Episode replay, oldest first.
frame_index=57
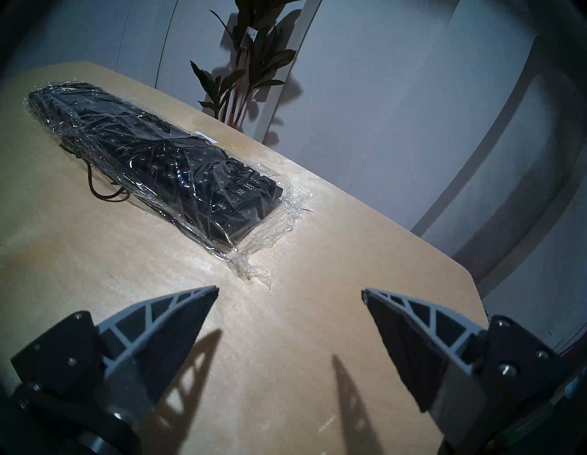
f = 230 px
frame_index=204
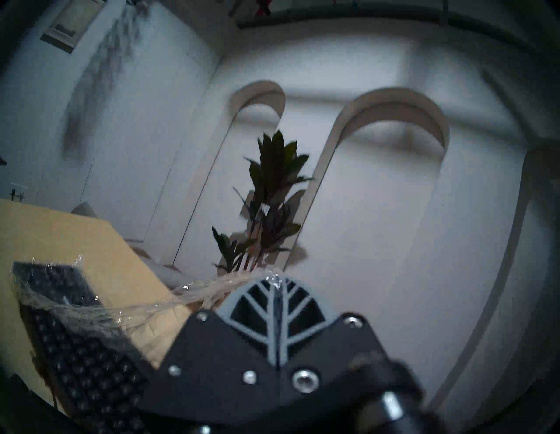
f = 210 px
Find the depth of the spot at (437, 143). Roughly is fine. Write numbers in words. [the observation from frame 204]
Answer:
One thousand four hundred twenty-one millimetres.
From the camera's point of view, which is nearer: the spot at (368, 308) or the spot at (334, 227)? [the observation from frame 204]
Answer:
The spot at (368, 308).
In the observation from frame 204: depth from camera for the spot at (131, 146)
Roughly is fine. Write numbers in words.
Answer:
Two thousand eighty-three millimetres.
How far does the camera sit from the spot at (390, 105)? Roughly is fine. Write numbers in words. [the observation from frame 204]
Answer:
One thousand six hundred thirty-seven millimetres.
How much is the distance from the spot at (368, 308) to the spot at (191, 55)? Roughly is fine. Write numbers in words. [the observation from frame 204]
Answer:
Three thousand sixty-eight millimetres.
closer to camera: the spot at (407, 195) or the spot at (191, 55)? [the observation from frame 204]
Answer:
The spot at (407, 195).
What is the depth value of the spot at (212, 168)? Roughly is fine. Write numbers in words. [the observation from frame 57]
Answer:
Two hundred twenty-three millimetres.
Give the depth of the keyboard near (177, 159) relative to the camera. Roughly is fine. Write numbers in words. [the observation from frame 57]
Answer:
Two hundred five millimetres.
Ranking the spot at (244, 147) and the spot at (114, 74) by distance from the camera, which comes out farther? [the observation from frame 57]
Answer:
The spot at (114, 74).
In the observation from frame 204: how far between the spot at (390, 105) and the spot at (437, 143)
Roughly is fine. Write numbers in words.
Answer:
Five hundred six millimetres.
